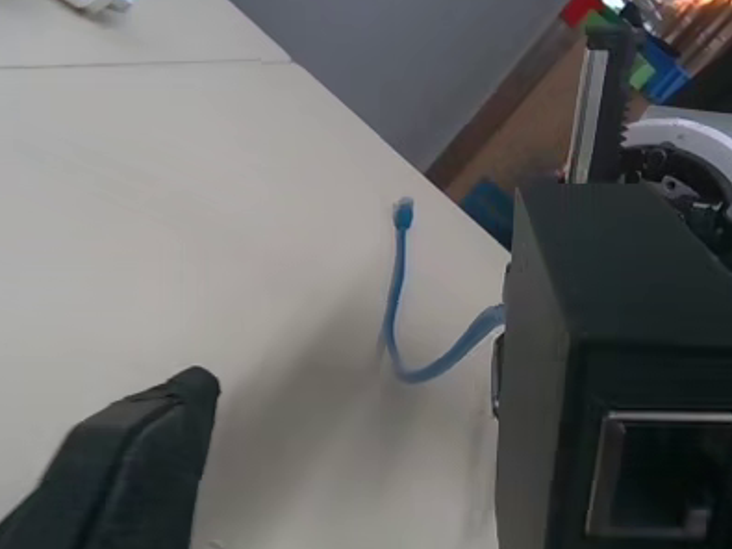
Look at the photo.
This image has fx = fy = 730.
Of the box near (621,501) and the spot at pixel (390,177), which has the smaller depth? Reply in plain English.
Of the box near (621,501) and the spot at pixel (390,177), the lower depth value goes to the box near (621,501).
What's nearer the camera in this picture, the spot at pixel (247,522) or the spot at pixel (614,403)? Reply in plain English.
Of the spot at pixel (247,522) and the spot at pixel (614,403), the shallower in depth is the spot at pixel (614,403).
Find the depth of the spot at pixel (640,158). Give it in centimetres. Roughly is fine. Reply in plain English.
The distance between the lens and the spot at pixel (640,158) is 19cm.
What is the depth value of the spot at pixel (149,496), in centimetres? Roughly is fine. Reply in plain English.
The depth at the spot at pixel (149,496) is 7cm.
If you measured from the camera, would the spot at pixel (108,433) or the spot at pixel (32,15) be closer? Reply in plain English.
The spot at pixel (108,433) and the spot at pixel (32,15) differ in depth, and the closer of them is the spot at pixel (108,433).
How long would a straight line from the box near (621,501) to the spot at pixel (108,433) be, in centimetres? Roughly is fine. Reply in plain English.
The vector from the box near (621,501) to the spot at pixel (108,433) has a length of 5cm.
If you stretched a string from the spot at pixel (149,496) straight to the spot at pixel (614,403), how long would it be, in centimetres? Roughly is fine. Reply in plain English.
Going straight from the spot at pixel (149,496) to the spot at pixel (614,403) covers 5cm.
